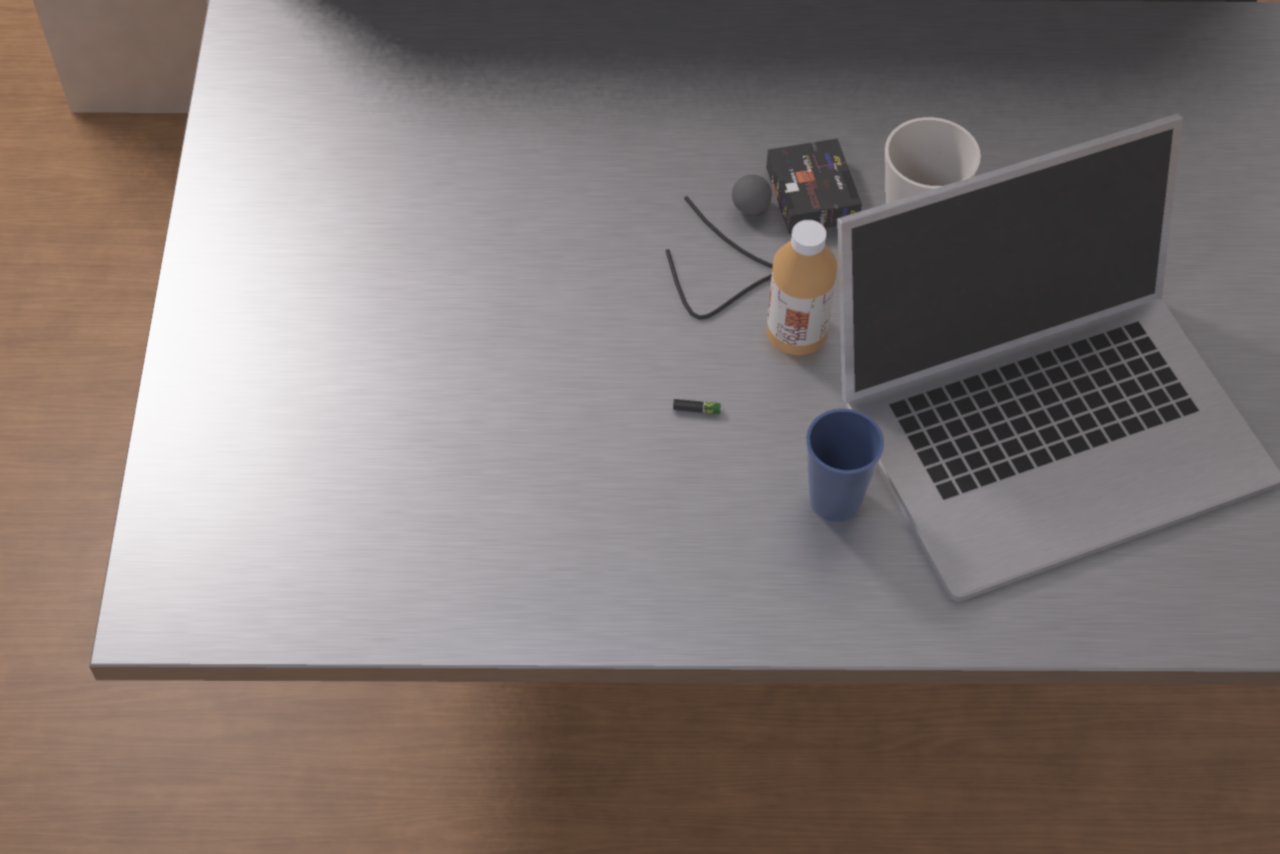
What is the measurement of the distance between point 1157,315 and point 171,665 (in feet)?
3.161

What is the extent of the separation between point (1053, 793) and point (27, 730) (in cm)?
126.2

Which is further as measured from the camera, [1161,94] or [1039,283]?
[1161,94]

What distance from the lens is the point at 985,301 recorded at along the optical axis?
1.763 metres

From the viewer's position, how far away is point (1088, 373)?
1.798m

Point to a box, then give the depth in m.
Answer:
(812, 183), 1.905 m

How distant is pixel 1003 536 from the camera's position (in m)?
1.698

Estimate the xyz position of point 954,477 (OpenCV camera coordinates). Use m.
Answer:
(0.283, 0.045, 1.733)

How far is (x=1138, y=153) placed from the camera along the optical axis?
67.69 inches

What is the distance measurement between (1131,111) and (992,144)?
0.513 feet

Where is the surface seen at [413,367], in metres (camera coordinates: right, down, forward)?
(-0.213, -0.056, 1.811)

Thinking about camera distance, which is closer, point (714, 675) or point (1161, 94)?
point (714, 675)

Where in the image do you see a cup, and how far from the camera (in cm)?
[841,450], 171.1 cm

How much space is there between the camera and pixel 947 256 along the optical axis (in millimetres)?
1711

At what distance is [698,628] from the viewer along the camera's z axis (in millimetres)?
1659

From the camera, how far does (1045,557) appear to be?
1.687 m

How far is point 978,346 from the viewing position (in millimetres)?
1796

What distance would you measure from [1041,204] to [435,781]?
1080 millimetres
